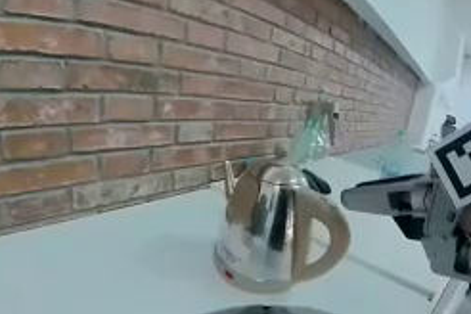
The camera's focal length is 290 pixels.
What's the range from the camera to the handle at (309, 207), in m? 0.415
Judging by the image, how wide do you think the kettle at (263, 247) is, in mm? 185
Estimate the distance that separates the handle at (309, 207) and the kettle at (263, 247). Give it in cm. 9.3
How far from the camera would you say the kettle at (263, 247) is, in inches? 16.8
